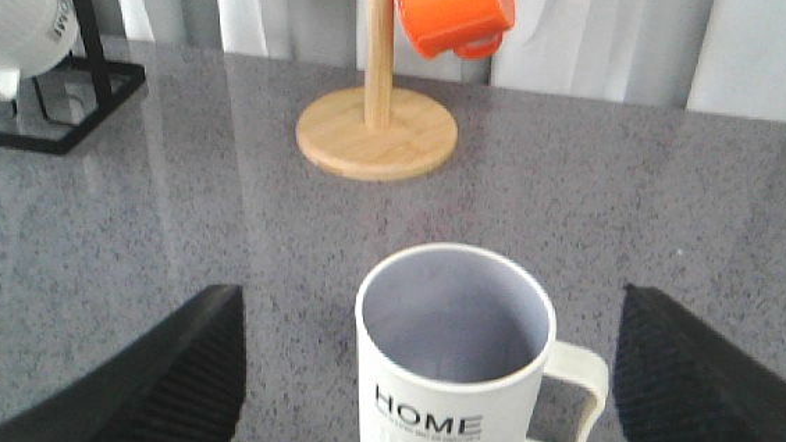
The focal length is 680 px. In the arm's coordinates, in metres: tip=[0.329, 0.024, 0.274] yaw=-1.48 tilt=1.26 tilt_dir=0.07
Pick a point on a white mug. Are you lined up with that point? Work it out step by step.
White mug: pixel (455, 324)
Where the gripper would land if lowered straight down: below the image
Error right in the image ≈ 0.017 m
Error up in the image ≈ 0.150 m
Image right, in the arm's axes = (cos(yaw), sin(yaw)) = (cos(-1.48), sin(-1.48)) = (0.091, -0.996)
Image up, in the arm's axes = (-sin(yaw), cos(yaw)) = (0.996, 0.091)
Move = error right · image right + error up · image up = 0.017 · (0.091, -0.996) + 0.150 · (0.996, 0.091) = (0.151, -0.003) m
Goal = tip + move = (0.329, 0.024) + (0.151, -0.003) = (0.480, 0.021) m
Length of the move = √(0.151² + (-0.003)²) = 0.151 m
Lined up (within 0.02 m)? 0.151 ≥ 0.02, so no
